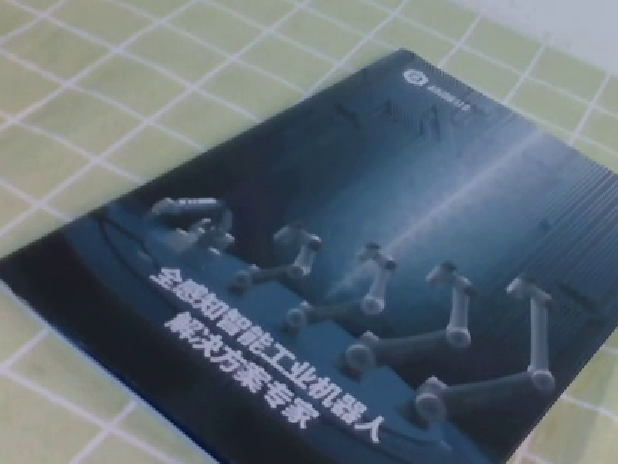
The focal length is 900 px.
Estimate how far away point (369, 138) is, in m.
0.49
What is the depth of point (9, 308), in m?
0.36
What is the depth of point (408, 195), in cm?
46.2
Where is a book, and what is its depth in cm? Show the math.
Position in the image: (354, 298)
Edge pixels: (217, 147), (542, 413)
Size in the image = √((542 − 217)² + (413 − 147)²) = 420 px
True size ≈ 20.7 cm
Depth = focal length × true size ÷ size in the image = 900 × 20.7 ÷ 420 = 44.4 cm
